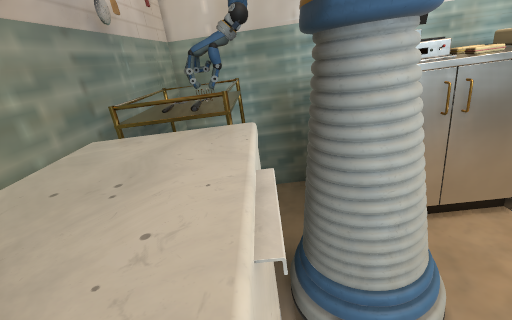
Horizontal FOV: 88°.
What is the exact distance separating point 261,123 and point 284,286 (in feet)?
3.95

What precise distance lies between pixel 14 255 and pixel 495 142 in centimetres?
188.2

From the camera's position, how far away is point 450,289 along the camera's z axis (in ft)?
3.74

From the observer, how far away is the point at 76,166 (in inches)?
24.06

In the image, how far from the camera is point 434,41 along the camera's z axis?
129.0 centimetres

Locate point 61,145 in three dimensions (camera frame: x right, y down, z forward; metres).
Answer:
(-0.590, -0.044, 0.810)

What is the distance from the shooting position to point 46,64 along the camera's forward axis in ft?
2.59

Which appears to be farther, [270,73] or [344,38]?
[270,73]

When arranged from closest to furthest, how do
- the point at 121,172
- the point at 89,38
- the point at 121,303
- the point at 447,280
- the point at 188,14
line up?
the point at 121,303
the point at 121,172
the point at 89,38
the point at 447,280
the point at 188,14

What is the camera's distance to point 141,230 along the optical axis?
329mm

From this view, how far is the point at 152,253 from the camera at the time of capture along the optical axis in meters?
0.28

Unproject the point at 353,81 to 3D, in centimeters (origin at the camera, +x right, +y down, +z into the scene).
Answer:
(26.2, -21.1, 71.7)

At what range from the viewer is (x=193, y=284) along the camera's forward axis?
0.24 metres

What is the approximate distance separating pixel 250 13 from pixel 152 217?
1.81 m

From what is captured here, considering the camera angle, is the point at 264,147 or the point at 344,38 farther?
the point at 264,147

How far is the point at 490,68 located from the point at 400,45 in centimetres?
94.5

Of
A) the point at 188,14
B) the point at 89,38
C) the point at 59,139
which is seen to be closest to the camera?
the point at 59,139

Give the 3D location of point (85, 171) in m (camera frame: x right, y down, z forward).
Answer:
(-0.364, 0.025, 0.569)

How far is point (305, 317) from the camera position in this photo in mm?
1040

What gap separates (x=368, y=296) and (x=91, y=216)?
0.86m

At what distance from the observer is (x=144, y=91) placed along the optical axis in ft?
4.66

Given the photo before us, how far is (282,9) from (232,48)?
1.381ft
